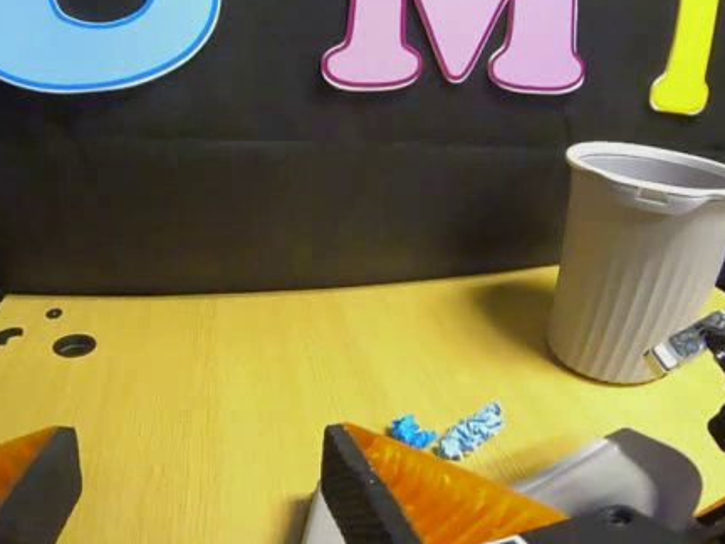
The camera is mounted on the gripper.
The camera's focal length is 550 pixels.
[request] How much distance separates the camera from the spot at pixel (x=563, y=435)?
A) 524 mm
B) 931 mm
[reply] A
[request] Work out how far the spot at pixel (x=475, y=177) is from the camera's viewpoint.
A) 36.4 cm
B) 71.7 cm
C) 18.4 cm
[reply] B
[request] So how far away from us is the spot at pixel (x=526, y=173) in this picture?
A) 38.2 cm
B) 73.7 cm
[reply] B
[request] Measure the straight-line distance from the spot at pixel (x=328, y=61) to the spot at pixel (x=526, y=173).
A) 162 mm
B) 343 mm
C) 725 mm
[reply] B
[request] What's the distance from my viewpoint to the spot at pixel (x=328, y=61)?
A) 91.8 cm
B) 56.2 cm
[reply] B
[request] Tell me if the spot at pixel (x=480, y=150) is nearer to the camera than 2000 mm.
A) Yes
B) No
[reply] A
